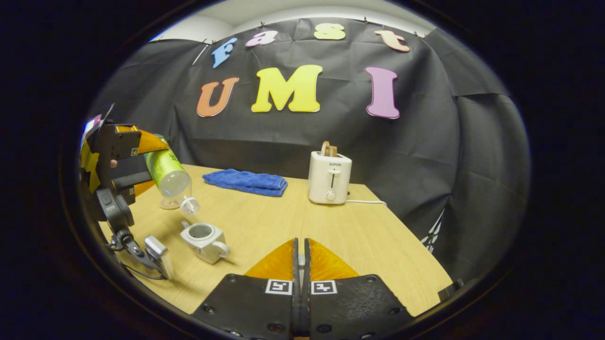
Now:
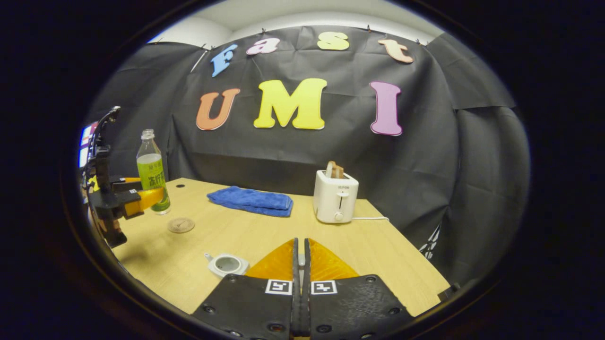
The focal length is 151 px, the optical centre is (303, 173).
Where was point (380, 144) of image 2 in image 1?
[377, 127]
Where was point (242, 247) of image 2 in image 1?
[230, 223]
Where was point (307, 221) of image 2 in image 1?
[299, 201]
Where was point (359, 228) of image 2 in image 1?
[353, 211]
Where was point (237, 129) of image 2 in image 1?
[235, 114]
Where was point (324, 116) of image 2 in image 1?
[320, 100]
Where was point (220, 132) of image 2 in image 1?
[219, 118]
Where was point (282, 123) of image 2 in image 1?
[279, 107]
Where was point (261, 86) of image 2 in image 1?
[258, 73]
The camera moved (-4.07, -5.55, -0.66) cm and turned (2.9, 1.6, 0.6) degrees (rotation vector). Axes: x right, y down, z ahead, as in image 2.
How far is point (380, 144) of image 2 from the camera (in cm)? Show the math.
In image 1: (377, 127)
Lens distortion: too large to triangulate
Estimated depth: about 60.1 cm
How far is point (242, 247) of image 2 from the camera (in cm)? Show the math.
In image 1: (230, 223)
Lens distortion: too large to triangulate
Estimated depth: about 31.1 cm
